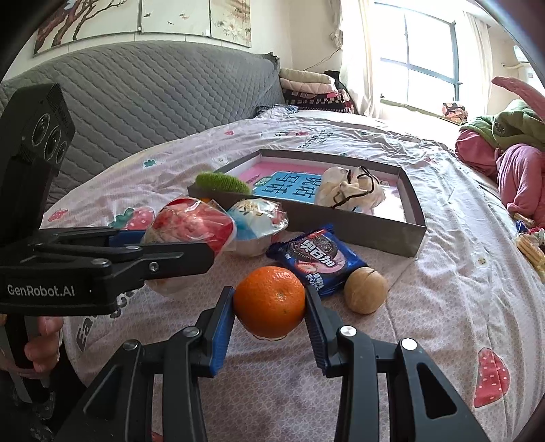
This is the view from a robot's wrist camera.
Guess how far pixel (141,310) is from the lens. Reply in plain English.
Somewhere near 15.3 cm.
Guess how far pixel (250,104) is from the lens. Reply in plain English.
Somewhere near 121.8 cm.
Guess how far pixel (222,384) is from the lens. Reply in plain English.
Somewhere near 10.5 cm.
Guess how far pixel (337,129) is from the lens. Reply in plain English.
Somewhere near 69.7 cm.
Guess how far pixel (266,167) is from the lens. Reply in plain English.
Somewhere near 40.9 cm.
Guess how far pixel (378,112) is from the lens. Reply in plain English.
Somewhere near 202.8 cm.
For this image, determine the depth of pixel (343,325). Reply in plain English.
About 8.0 cm.
